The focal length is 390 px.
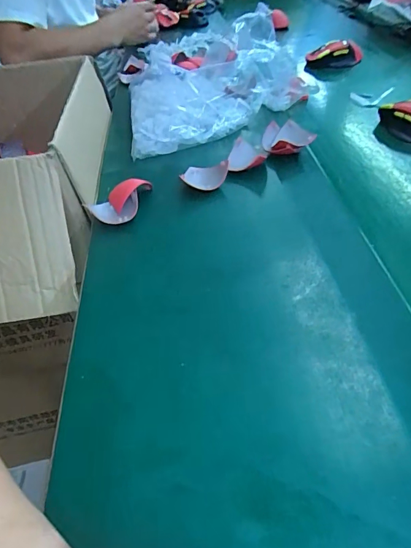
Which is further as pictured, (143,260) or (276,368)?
(143,260)

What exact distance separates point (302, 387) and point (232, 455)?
0.243ft

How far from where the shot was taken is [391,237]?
1.351 ft

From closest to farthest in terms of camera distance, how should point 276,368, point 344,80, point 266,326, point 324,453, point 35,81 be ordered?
point 324,453 → point 276,368 → point 266,326 → point 35,81 → point 344,80

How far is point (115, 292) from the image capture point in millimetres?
403

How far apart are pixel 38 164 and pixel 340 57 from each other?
701 millimetres

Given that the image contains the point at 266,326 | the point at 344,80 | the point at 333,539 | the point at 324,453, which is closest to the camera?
the point at 333,539

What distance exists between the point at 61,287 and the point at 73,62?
46.4 cm

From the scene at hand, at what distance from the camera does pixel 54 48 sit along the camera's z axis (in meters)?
0.882

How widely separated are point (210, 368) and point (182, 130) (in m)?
0.378

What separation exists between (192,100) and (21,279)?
1.166 ft

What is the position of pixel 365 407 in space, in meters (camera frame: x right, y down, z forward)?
(0.115, 0.097, 0.280)

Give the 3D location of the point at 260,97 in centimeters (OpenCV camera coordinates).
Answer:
(8.7, -27.9, 61.4)

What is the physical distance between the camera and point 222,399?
0.977 ft

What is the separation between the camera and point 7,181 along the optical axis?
1.385 ft

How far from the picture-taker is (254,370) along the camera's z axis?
31.3 cm

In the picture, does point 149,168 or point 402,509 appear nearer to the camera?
point 402,509

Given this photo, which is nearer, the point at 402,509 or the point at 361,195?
the point at 402,509

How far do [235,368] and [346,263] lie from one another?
15.6 centimetres

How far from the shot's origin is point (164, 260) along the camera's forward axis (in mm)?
434

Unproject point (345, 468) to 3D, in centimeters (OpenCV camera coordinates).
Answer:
(9.1, 12.7, 25.4)

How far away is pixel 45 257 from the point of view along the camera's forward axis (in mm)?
438

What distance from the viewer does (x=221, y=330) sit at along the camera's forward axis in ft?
1.143
